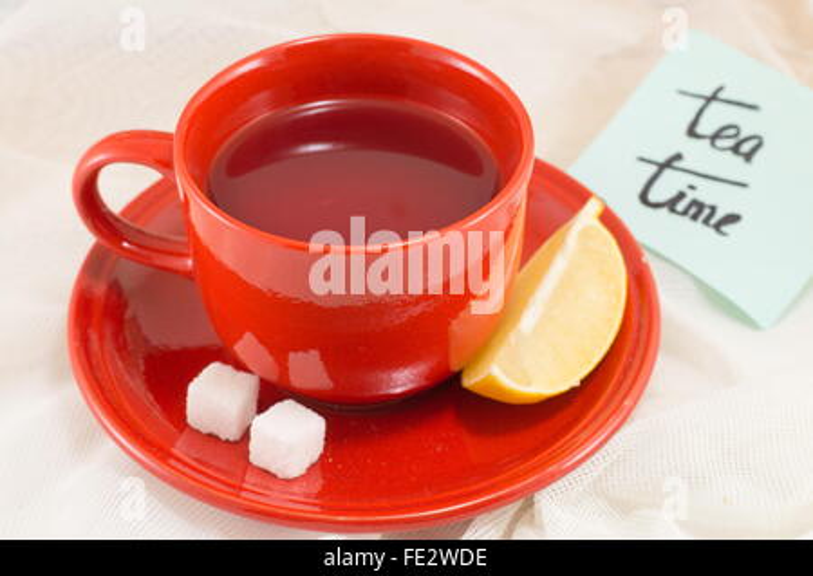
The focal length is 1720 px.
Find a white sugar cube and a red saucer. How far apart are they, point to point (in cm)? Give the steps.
White sugar cube: pixel (286, 439), depth ≈ 40.5 cm
Red saucer: pixel (362, 448), depth ≈ 42.2 cm
Gap across the image ≈ 1.8 cm
Depth gap = 42.2 - 40.5 = 1.7 cm
Distance = sqrt(gap across the image^2 + depth gap^2) = sqrt(1.8^2 + 1.7^2) = 2.5 cm
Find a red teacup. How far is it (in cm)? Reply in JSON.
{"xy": [284, 266], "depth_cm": 39.4}
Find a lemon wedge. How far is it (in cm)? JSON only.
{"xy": [555, 316], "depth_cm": 44.7}
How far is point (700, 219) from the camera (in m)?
0.516
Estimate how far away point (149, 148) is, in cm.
42.4
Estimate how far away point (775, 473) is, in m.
0.440
